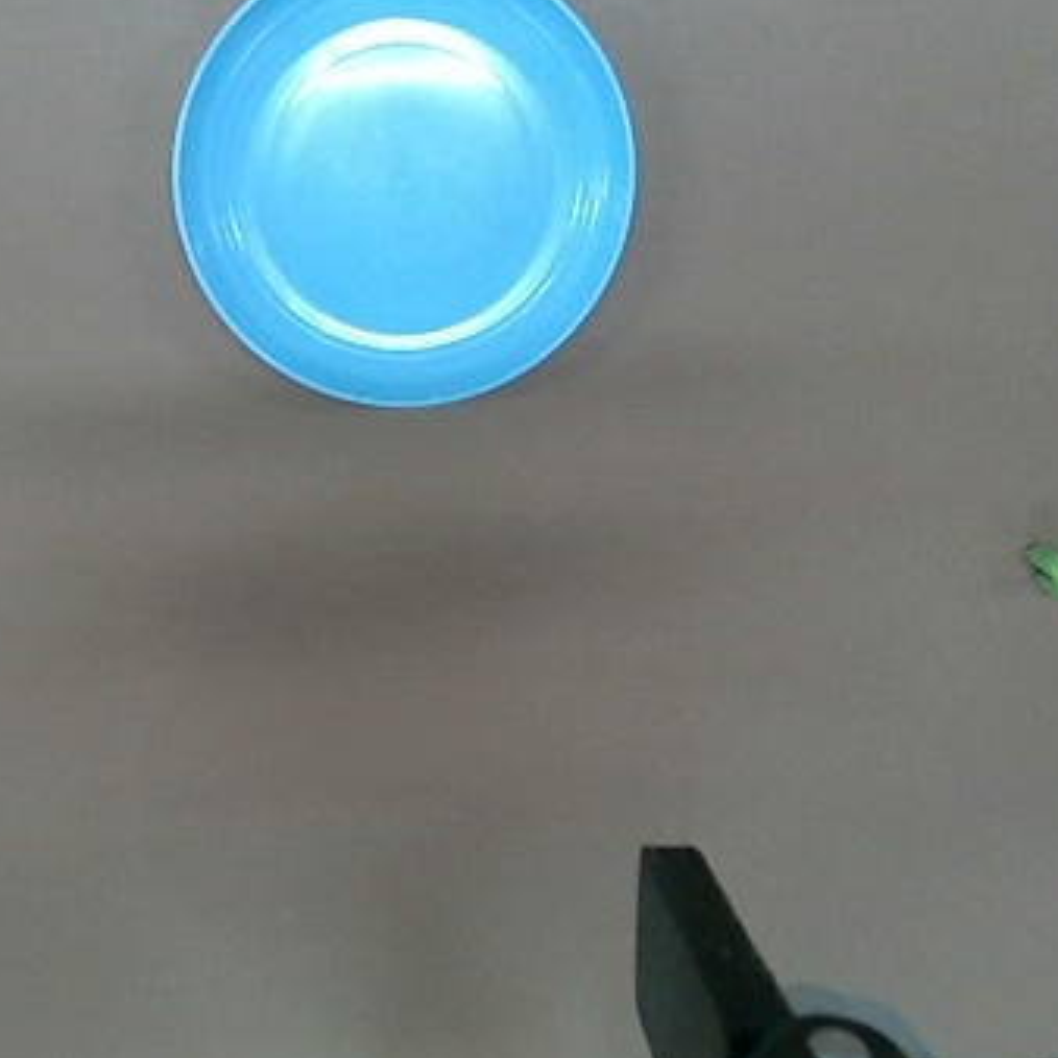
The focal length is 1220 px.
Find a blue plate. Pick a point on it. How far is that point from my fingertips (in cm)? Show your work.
Where the fingertips would meet: pixel (284, 872), depth ≈ 16.4 cm
Blue plate: pixel (402, 133), depth ≈ 53.2 cm
Forward = object depth - fingertip depth = 53.2 - 16.4 = 36.8 cm
Right of the fingertips ≈ 2.9 cm
Down from the fingertips ≈ -18.5 cm
Distance = √(forward² + right² + down²) = √(36.8² + 2.9² + (-18.5)²) = 41.3 cm
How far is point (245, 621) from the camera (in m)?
0.590
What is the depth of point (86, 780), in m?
0.611
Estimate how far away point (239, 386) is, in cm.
56.4
